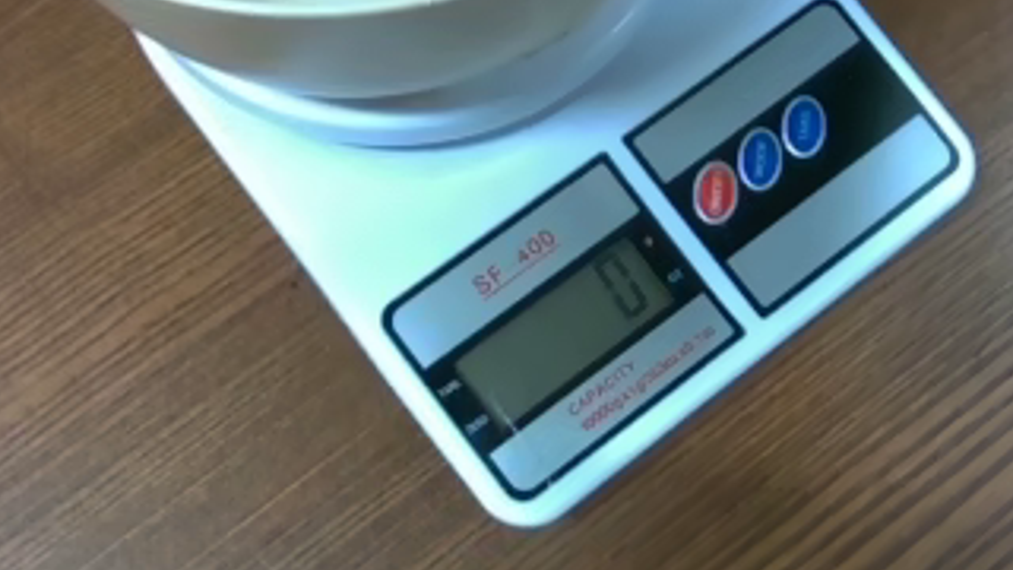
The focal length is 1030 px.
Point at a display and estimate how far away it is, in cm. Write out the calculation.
Position in the image: (612, 296)
Endpoints: (478, 397), (650, 267)
Apparent size = sqrt((650 - 478)^2 + (397 - 267)^2) = 216 px
Physical size: about 5.1 cm
Depth = focal length * physical size / apparent size = 1030 * 5.1 / 216 = 24.3 cm
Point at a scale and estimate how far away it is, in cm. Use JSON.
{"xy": [577, 226], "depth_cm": 24.6}
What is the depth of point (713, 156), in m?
0.25
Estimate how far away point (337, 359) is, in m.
0.26
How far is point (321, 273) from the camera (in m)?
0.24
